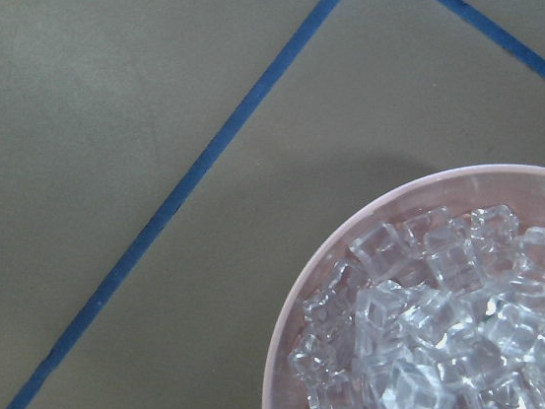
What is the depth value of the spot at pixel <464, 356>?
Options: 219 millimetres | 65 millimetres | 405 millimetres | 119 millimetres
219 millimetres
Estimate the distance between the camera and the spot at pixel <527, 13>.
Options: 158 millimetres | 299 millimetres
299 millimetres
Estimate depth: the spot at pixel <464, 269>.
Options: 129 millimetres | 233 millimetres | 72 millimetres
233 millimetres
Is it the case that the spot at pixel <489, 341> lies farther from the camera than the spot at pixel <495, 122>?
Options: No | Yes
No
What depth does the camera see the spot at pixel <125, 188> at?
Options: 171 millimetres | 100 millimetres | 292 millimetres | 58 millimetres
292 millimetres
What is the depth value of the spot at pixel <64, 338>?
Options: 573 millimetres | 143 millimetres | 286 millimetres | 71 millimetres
286 millimetres
